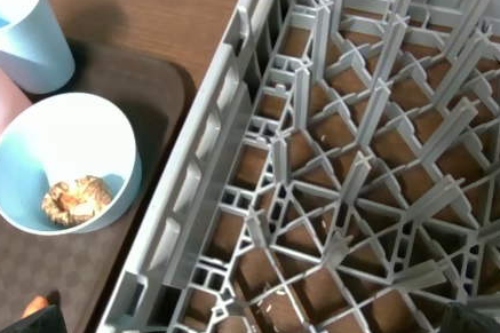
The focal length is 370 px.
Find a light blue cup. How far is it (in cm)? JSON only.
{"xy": [69, 141], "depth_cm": 32.6}
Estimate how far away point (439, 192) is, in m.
0.222
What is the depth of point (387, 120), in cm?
31.5
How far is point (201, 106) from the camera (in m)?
0.234
